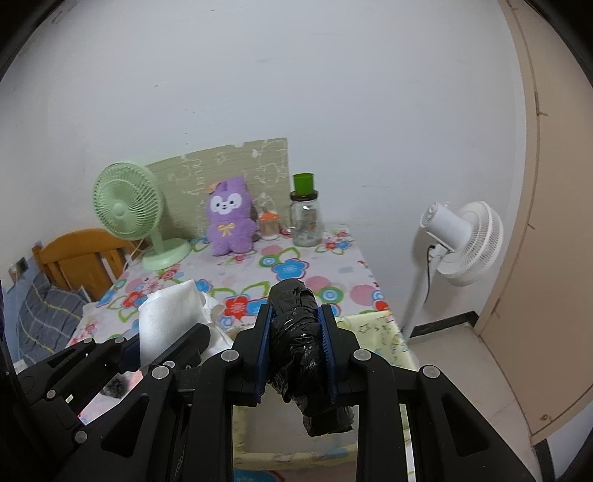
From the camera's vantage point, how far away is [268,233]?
0.659 m

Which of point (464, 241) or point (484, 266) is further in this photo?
point (464, 241)

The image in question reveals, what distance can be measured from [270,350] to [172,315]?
65mm

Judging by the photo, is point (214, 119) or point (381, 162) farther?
point (381, 162)

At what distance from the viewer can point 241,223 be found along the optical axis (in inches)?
23.43

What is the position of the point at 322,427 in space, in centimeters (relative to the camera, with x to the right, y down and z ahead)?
(1.3, 8.4, 8.7)

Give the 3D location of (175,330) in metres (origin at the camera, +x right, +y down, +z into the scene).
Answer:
(-0.072, 0.046, 0.118)

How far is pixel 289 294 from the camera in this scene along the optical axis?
0.128 metres

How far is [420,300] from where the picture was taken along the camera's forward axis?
741 millimetres

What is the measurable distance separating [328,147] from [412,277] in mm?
621

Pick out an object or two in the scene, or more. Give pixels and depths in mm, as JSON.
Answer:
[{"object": "black plastic-bag roll", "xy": [297, 334], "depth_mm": 97}]

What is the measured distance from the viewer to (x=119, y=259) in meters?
0.723

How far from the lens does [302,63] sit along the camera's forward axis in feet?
1.577

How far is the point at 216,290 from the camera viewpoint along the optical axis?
47.7 cm

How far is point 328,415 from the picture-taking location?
0.088 metres

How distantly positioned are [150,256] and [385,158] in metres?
0.790

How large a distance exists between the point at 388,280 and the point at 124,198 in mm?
931
